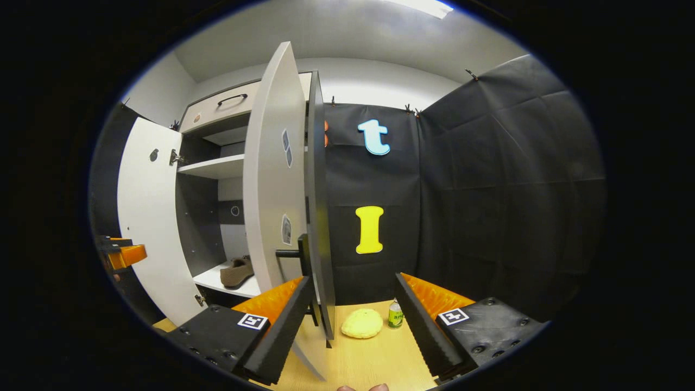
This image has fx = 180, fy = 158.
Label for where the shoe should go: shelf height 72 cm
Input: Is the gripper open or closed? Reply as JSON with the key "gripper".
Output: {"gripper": "open"}
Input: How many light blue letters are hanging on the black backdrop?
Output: There is one light blue letter on the black backdrop.
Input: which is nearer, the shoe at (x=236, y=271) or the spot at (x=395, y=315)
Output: That would be the shoe.
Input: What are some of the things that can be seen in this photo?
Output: In view are a cabinet with open doors, a brown shoe, letter shapes on a black backdrop, a pale yellow rounded object, a green can and a gripper with orange parts.
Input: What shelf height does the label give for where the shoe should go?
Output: 72 cm
